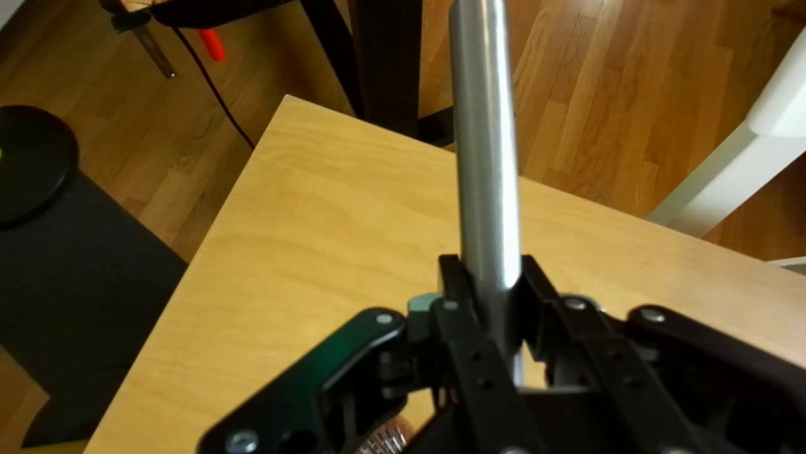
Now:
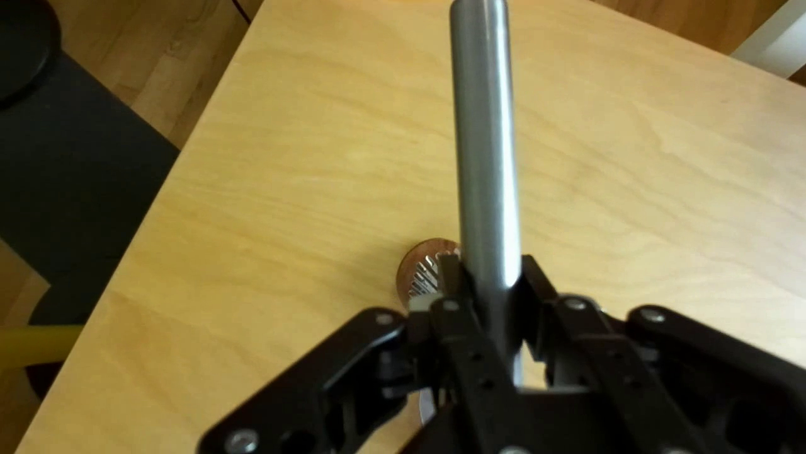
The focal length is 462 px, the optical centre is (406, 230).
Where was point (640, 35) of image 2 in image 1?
[564, 204]
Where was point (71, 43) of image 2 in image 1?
[87, 163]
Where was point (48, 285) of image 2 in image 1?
[47, 396]
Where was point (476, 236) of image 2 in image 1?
moved
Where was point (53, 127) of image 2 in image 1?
[64, 241]
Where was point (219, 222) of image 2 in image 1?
[179, 401]
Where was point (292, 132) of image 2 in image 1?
[249, 310]
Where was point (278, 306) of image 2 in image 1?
out of view
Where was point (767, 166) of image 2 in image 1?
hidden
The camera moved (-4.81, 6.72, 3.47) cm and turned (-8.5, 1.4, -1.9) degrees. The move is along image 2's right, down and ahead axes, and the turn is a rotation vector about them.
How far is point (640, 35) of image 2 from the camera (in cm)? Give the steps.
Match in image 1: (564, 204)
Lens distortion: small
Corrected for the turn = (564, 204) rotated by (8.5, -1.4, 1.9) degrees = (556, 140)
Disparity in y = 140 - 35 = 105 px
Pixels from centre = 140 - 230 = -90 px
Depth = (focal length * move down - pixels from centre * move ahead) / disparity = (462 * 6.72 - (-90) * 3.47) / 105 = (3104.64 - (-312.3)) / 105 = 3416.94 / 105 = 32.5 cm
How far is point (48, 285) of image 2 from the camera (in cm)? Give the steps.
Match in image 1: (47, 396)
Lens distortion: small
Corrected for the turn = (47, 396) rotated by (8.5, -1.4, 1.9) degrees = (39, 313)
Disparity in y = 313 - 285 = 28 px
Pixels from centre = 313 - 230 = 83 px
Depth = (focal length * move down - pixels from centre * move ahead) / disparity = (462 * 6.72 - 83 * 3.47) / 28 = (3104.64 - 288.01) / 28 = 2816.63 / 28 = 100.6 cm
